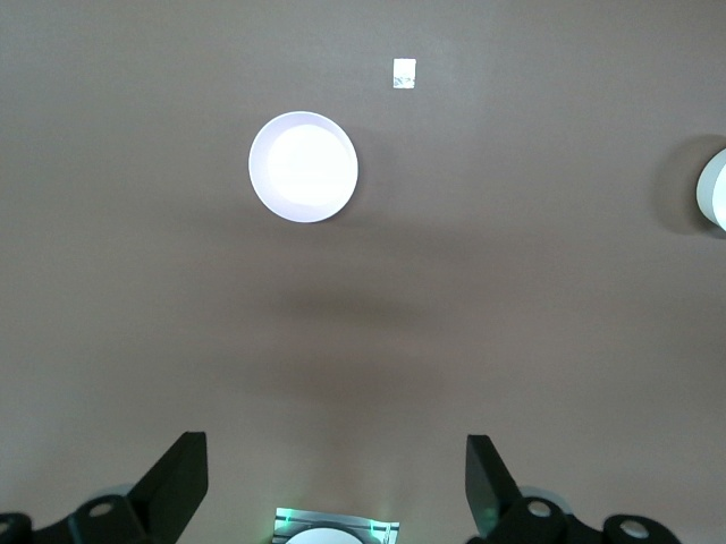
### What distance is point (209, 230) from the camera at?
around 543 millimeters

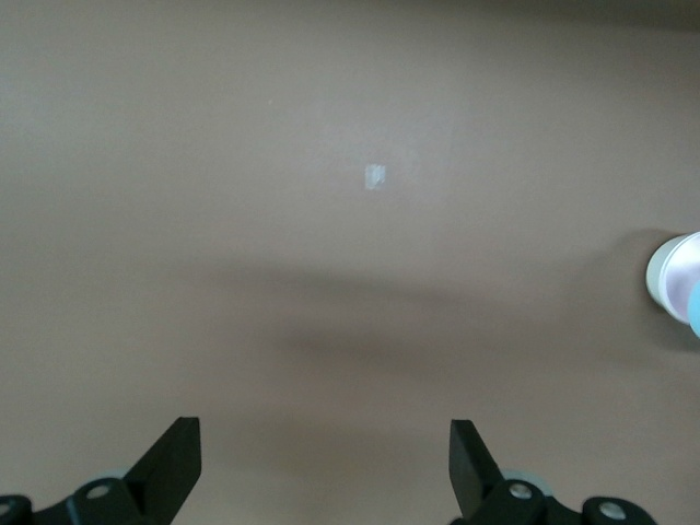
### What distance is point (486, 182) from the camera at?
around 532 millimeters

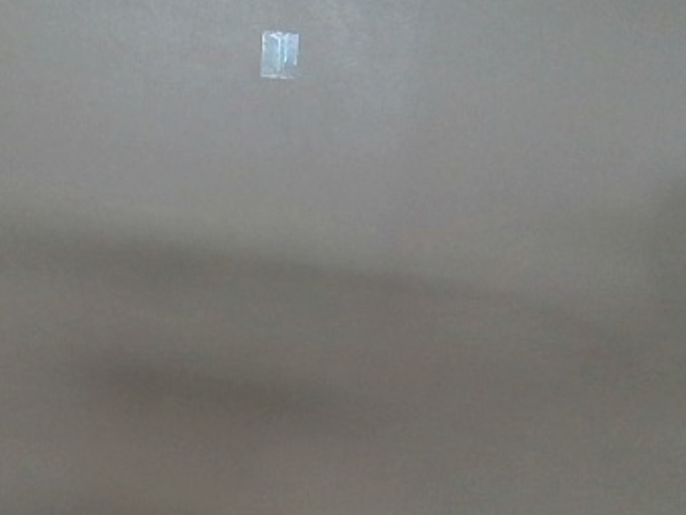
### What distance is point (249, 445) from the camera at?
around 574 millimeters

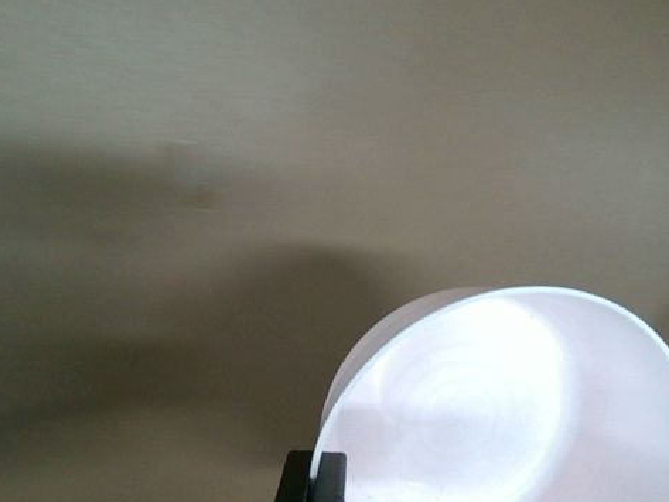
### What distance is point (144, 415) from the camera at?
around 256 millimeters

